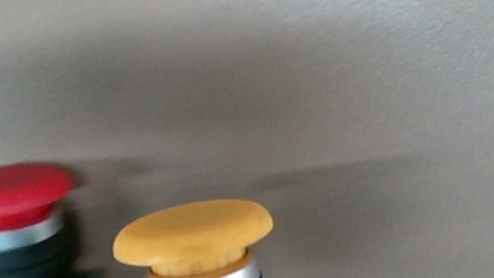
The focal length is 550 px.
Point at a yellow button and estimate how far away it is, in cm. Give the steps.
Pixel: (196, 239)
Edges: (113, 250), (271, 228)
Size in pixels = sqrt((271 - 113)^2 + (250 - 228)^2) = 160 px
Physical size ≈ 3.9 cm
Distance from the camera = focal length * physical size / size in pixels = 550 * 3.9 / 160 = 13.4 cm
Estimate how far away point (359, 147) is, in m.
0.17
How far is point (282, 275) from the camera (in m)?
0.19
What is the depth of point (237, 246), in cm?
13.3
